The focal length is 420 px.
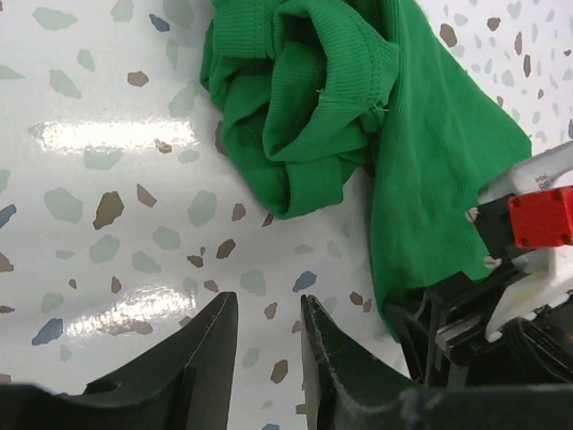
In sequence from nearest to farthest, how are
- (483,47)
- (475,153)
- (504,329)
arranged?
(504,329) → (475,153) → (483,47)

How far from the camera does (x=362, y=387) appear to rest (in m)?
0.07

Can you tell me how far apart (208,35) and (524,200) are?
0.18 meters

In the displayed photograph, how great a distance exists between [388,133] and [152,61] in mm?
132

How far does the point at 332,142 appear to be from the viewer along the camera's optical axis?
229mm

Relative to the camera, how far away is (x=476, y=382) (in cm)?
18.7

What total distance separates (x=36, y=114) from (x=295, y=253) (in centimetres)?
15.9

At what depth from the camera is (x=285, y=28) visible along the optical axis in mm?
187

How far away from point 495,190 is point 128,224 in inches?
6.79

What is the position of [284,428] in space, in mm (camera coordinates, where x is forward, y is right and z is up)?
(271, -1, -143)

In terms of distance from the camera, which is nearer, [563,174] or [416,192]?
[563,174]

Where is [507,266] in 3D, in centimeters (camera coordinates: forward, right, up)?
(18.3, 9.9, -2.3)

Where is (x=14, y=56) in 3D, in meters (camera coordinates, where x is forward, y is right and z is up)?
(0.188, -0.121, 0.071)

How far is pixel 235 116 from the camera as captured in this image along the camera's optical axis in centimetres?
21.8

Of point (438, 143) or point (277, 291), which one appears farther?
point (438, 143)

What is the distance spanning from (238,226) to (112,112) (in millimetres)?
91

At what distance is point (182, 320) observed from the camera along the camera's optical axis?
233mm

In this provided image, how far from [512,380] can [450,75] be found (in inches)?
8.41

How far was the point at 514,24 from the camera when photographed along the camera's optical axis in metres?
0.38

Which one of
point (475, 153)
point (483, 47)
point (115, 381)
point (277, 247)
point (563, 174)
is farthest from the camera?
point (483, 47)

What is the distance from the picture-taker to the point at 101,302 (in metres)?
0.21

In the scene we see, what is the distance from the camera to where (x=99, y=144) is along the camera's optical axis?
0.21m

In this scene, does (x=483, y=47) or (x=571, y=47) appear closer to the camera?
(x=483, y=47)
